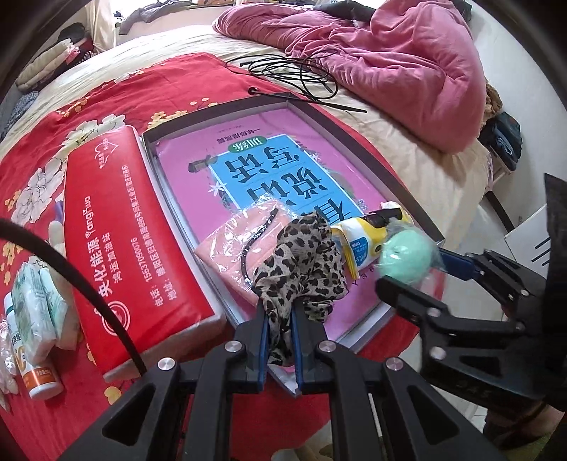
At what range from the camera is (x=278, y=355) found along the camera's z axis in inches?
4.02

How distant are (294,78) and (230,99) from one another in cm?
16.4

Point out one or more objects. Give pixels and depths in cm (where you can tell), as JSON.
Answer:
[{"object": "pink wrapped cloth", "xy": [241, 248], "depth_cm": 17.1}, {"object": "pink quilt", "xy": [408, 60]}, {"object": "red tissue pack", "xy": [120, 241], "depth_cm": 9.0}, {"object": "shallow grey box", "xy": [347, 143], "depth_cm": 25.4}, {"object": "leopard-print cloth", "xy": [301, 262], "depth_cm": 12.5}, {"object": "red floral cloth", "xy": [116, 88]}]

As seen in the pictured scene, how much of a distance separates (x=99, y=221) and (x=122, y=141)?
7.8 centimetres

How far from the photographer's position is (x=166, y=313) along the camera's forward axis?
83 millimetres

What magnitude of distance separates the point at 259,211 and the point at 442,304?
16.0cm

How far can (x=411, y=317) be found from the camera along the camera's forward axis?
105mm

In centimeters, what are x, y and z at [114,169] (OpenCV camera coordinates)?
(-11.3, -5.3, 10.8)

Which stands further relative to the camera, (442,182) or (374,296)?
(442,182)

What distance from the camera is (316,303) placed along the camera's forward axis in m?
0.124

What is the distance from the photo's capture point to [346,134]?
0.248 metres

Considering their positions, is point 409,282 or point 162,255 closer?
point 162,255

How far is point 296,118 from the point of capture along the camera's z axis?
287 mm

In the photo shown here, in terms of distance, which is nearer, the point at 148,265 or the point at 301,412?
the point at 148,265

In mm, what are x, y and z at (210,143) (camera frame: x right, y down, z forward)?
(-87, -129, 235)

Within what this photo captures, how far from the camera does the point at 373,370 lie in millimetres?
66

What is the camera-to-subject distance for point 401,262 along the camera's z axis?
132 millimetres

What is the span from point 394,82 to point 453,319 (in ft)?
1.497
